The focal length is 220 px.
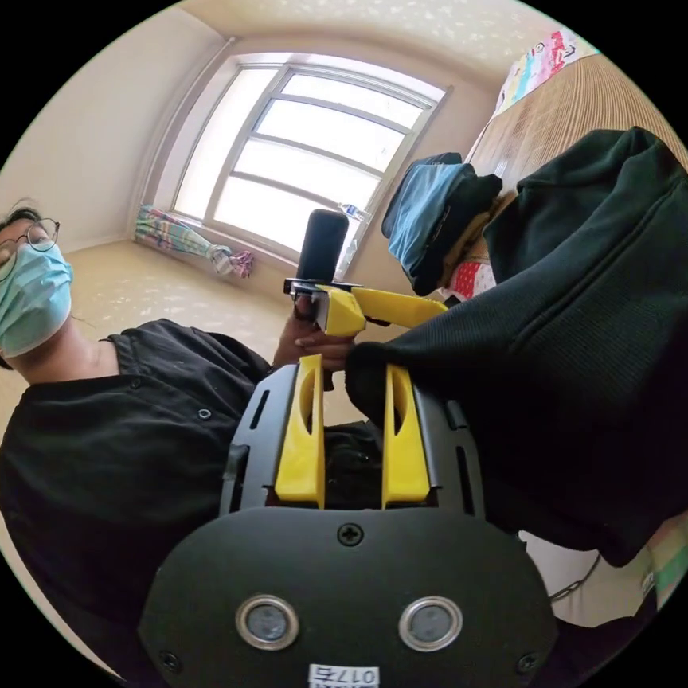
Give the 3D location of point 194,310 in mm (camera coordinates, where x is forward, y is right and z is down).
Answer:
(1318, -1010, -244)

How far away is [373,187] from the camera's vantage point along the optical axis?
1687 millimetres

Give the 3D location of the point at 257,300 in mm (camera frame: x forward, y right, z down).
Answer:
(1861, -753, -389)

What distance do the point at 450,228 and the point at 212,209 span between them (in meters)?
2.460

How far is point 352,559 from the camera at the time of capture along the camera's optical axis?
0.036 metres

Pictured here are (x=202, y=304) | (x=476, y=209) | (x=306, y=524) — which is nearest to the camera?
(x=306, y=524)

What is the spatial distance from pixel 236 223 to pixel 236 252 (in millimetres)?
434

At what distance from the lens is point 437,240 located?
1.905 feet

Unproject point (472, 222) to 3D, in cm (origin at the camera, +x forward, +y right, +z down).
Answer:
(51.9, 35.6, -34.8)

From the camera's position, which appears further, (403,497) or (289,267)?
(289,267)

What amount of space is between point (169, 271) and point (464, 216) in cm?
217.0

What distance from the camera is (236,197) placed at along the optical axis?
6.126 ft

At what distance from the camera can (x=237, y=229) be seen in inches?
76.62

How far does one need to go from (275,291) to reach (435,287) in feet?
5.271

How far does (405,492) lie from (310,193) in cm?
224.9

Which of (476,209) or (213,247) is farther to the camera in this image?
(213,247)

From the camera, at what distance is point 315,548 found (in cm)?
3.8

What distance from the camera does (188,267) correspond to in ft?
5.908

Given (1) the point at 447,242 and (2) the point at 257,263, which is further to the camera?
(2) the point at 257,263

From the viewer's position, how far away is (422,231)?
1.966 ft

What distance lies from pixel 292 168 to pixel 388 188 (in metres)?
0.906

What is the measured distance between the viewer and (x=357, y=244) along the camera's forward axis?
1804 millimetres

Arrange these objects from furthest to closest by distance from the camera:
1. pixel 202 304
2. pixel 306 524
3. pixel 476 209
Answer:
1. pixel 202 304
2. pixel 476 209
3. pixel 306 524
